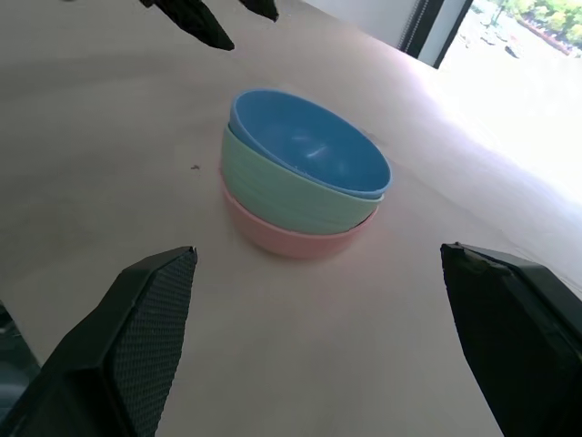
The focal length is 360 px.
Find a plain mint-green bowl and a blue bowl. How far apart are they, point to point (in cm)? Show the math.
Plain mint-green bowl: at (279, 196), depth ≈ 24.8 cm
Blue bowl: at (285, 127), depth ≈ 32.2 cm
Offset across the image ≈ 6.6 cm
Depth offset = 32.2 - 24.8 = 7.4 cm
Total distance = sqrt(offset across the image^2 + depth offset^2) = sqrt(6.6^2 + 7.4^2) = 9.9 cm
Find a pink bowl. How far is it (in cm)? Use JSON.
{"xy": [282, 241], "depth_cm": 27.4}
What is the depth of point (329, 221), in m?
0.260
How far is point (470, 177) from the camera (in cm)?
47.1
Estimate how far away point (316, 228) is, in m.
0.264
